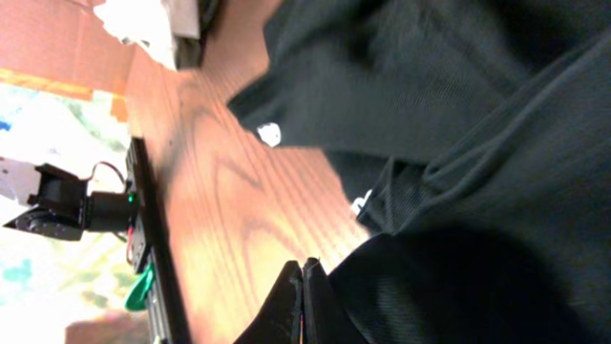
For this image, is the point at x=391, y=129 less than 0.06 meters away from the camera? no
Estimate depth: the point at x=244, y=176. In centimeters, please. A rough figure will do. approximately 28 centimeters
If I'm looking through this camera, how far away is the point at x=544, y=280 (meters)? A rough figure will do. approximately 0.09 meters
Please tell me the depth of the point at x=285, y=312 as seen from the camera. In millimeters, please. approximately 63 millimeters
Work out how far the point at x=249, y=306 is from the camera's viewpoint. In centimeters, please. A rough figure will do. approximately 25 centimeters
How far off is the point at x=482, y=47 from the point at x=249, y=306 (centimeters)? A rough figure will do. approximately 23 centimeters
